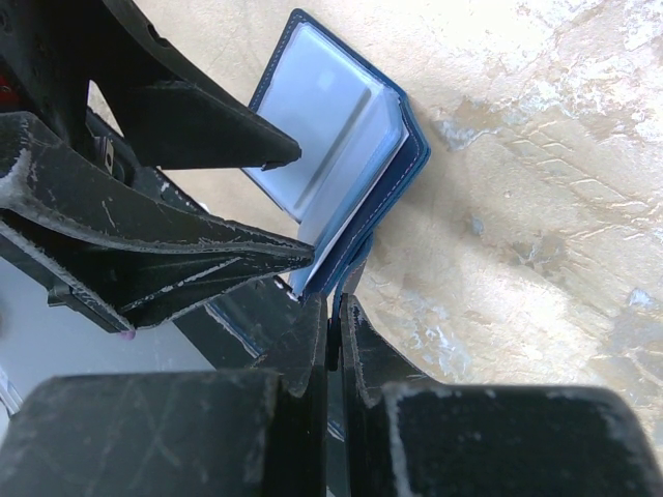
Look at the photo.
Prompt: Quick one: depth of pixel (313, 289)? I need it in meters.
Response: Roughly 0.187 meters from the viewpoint.

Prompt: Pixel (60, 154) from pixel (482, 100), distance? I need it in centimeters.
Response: Best guess: 17.0 centimeters.

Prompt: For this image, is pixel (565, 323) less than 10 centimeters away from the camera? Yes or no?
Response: No

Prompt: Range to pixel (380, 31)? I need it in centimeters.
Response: Around 20.7 centimeters.

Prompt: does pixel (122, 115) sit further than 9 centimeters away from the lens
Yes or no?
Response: Yes

